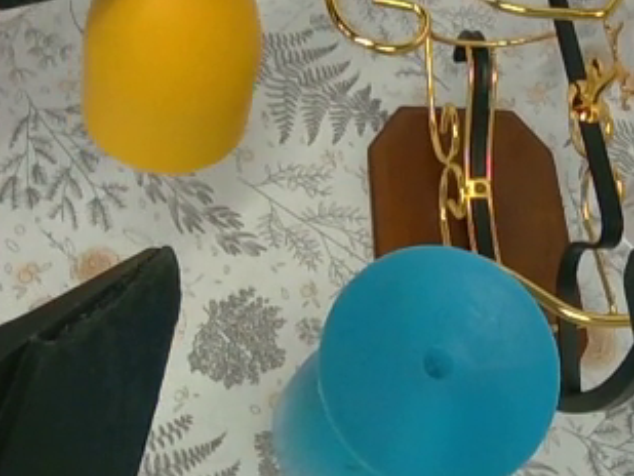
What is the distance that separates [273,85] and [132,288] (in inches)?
18.71

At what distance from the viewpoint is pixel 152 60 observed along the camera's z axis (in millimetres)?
326

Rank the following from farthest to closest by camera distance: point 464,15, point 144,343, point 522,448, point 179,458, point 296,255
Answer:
1. point 464,15
2. point 296,255
3. point 179,458
4. point 522,448
5. point 144,343

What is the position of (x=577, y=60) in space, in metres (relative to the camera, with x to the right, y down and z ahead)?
(0.125, -0.085, 0.371)

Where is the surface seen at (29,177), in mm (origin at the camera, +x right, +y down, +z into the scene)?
(-184, -41, 540)

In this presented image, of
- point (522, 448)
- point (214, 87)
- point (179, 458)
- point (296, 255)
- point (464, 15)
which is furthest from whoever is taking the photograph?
point (464, 15)

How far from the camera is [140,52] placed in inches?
12.79

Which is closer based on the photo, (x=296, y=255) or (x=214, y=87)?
(x=214, y=87)

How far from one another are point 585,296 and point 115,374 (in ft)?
1.545

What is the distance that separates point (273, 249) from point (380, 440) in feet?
1.017

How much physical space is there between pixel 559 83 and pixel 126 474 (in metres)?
0.562

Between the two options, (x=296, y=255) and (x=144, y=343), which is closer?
(x=144, y=343)

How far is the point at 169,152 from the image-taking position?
1.211ft

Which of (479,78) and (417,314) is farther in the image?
(479,78)

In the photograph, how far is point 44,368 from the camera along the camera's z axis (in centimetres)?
10.0

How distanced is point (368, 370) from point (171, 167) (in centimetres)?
17.4

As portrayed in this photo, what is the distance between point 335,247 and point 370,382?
0.304 metres

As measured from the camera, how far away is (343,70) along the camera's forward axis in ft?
1.972

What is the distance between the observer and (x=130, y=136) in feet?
1.182

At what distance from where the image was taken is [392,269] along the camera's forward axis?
0.830 ft

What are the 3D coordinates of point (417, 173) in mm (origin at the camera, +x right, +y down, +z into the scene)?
(71, -46, 558)

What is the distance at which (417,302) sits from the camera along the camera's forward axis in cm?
25.1

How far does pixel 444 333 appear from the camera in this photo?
0.820ft
